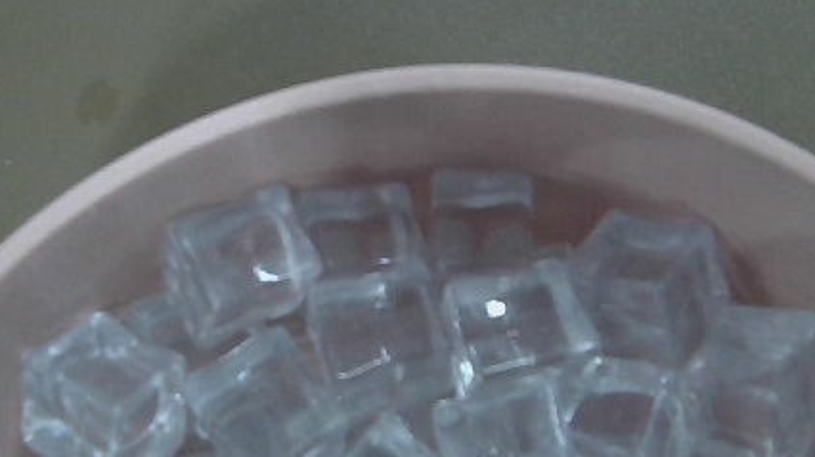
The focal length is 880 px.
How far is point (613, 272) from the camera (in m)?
0.168
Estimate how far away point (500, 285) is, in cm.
16.4
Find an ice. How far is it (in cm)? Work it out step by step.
Pixel: (243, 264)
Opposite edges: (170, 292), (305, 233)
Size in the image = sqrt((305 - 170)^2 + (292 - 233)^2) = 147 px
Physical size: about 2.8 cm
Depth = focal length * physical size / size in the image = 880 * 2.8 / 147 = 16.8 cm
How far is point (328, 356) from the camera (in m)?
0.169
